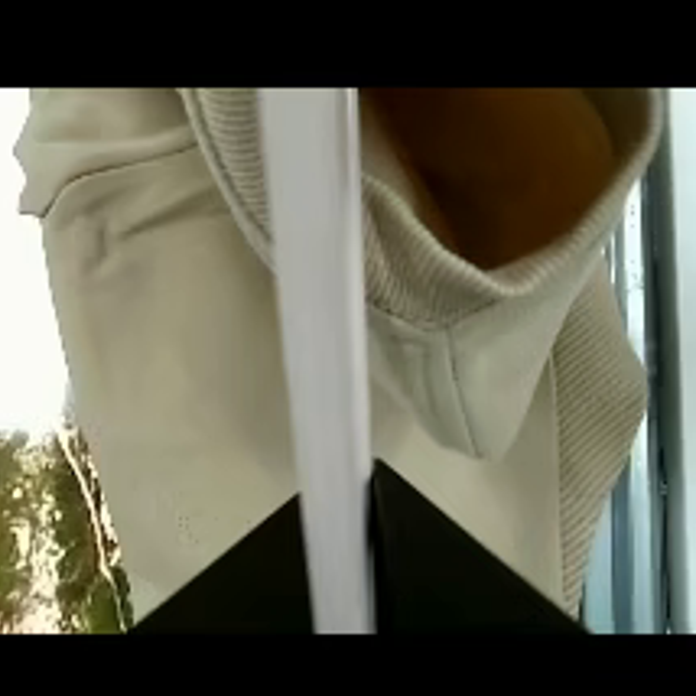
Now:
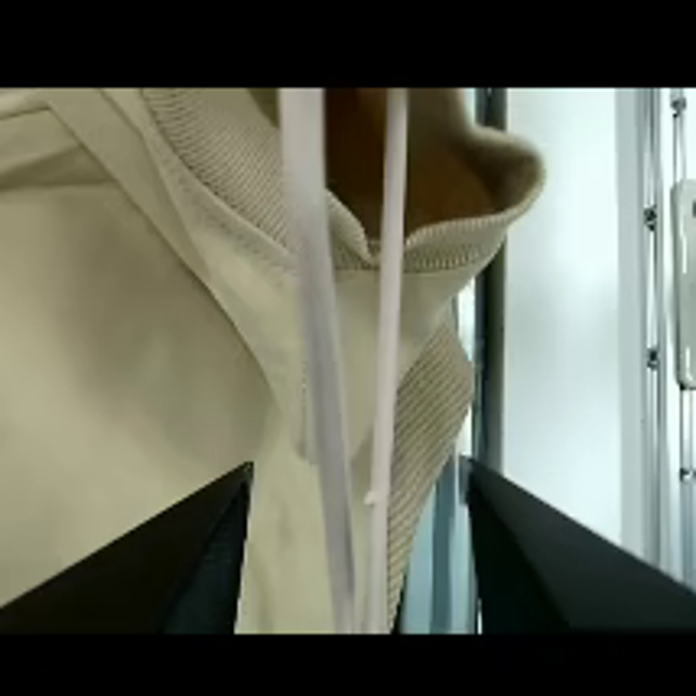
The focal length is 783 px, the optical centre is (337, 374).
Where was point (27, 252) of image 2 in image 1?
[194, 278]
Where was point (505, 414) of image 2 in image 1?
[684, 421]
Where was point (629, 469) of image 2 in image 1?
out of view
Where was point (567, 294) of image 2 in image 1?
out of view
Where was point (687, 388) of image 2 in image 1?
out of view
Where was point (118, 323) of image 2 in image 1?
[279, 342]
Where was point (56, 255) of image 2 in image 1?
[220, 280]
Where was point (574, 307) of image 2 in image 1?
out of view
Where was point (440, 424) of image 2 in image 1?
[611, 433]
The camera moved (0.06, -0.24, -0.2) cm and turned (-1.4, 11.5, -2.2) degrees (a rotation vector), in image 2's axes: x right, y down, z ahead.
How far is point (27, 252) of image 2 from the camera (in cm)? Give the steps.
Match in image 1: (194, 278)
Lens distortion: small
Without the rotation = (194, 278) rotated by (1.4, -11.5, 2.2) degrees = (27, 243)
Parallax in y = 243 - 252 = -9 px, too small to triangulate
Estimated depth ~ 27.3 cm
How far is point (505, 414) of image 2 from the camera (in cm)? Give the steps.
Match in image 1: (684, 421)
Lens distortion: small
Without the rotation = (684, 421) rotated by (1.4, -11.5, 2.2) degrees = (507, 409)
Parallax in y = 409 - 414 = -5 px, too small to triangulate
Estimated depth ~ 34.0 cm
